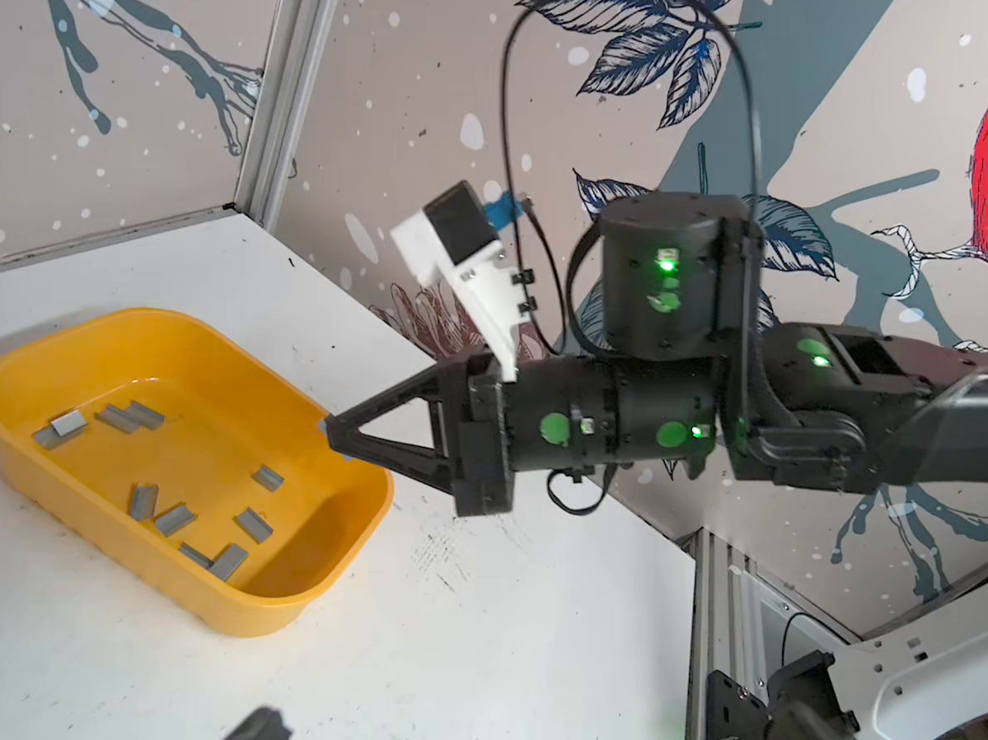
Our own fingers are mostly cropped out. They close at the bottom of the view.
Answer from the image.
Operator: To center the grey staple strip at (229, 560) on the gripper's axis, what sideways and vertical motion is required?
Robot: Left: 8.1 in, down: 7.0 in.
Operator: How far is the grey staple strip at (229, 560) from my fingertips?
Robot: 14.6 in.
